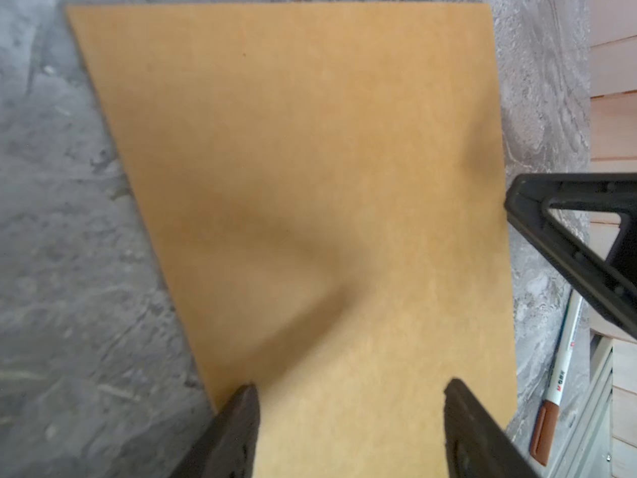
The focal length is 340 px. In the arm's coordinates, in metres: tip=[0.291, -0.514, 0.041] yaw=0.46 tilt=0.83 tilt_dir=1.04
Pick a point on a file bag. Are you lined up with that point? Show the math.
File bag: at (294, 155)
Going straight down, the gripper lands at: (310, 368)
Error right in the picture ≈ -0.006 m
Error up in the picture ≈ 0.063 m
Picture right, in the arm's axes = (cos(yaw), sin(yaw)) = (cos(0.46), sin(0.46)) = (0.896, 0.444)
Picture up, in the arm's axes = (-sin(yaw), cos(yaw)) = (-0.444, 0.896)
Move = error right × picture right + error up × picture up = -0.006 × (0.896, 0.444) + 0.063 × (-0.444, 0.896) = (-0.033, 0.054) m
Goal = tip + move = (0.291, -0.514) + (-0.033, 0.054) = (0.258, -0.460) m
Distance to move = √((-0.033)² + 0.054²) = 0.063 m
Lined up (within 0.02 m)? 0.063 ≥ 0.02, so no
